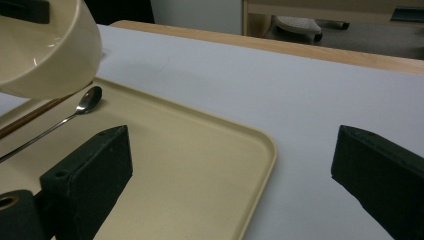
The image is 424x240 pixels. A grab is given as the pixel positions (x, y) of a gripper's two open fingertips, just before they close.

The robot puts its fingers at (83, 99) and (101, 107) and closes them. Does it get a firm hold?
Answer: Yes

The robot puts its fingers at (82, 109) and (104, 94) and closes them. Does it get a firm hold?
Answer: No

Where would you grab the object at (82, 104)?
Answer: [[79, 97], [107, 108]]

